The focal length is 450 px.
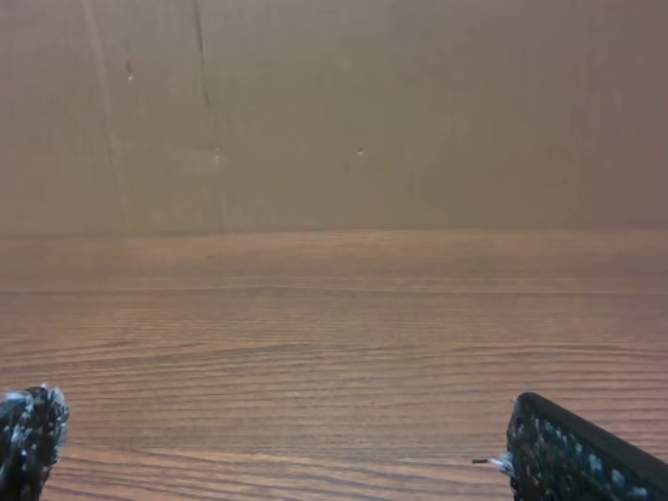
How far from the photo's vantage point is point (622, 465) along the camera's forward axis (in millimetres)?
69

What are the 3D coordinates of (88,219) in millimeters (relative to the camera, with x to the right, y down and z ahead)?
(-366, -47, 639)

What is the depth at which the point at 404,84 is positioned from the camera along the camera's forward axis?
0.559 meters

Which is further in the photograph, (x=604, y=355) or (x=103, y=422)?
(x=604, y=355)

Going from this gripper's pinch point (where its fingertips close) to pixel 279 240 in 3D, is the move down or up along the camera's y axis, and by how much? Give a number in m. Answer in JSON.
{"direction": "up", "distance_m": 0.049}

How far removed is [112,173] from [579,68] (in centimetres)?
61.0

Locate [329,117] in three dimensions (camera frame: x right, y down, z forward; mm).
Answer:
(-7, -169, 576)

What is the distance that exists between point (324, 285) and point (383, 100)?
245 mm

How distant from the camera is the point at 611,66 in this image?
21.62 inches

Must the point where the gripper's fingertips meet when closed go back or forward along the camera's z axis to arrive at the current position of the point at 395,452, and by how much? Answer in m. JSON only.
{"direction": "forward", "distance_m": 0.209}

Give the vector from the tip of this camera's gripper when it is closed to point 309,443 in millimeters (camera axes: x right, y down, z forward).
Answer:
(-8, 99, 217)

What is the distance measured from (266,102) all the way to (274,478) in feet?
1.447

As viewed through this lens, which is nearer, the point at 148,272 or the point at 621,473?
the point at 621,473

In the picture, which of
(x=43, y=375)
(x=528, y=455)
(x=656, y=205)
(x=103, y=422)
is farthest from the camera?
(x=656, y=205)

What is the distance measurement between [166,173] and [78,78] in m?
0.162

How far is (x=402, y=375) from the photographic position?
372mm

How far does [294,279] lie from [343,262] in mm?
68

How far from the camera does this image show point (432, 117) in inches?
22.66

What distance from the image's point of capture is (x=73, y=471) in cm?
28.7

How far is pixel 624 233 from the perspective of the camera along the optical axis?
611 millimetres

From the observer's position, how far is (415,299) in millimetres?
475

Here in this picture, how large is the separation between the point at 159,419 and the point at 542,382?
29.4cm

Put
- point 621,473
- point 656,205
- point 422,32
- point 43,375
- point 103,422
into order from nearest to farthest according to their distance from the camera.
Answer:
point 621,473
point 103,422
point 43,375
point 422,32
point 656,205

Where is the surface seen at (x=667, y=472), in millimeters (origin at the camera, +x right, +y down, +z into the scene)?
(46, 31, 67)

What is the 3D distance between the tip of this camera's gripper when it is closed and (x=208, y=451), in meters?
0.245

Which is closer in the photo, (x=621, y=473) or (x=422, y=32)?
(x=621, y=473)

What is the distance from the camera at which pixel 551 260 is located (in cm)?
54.7
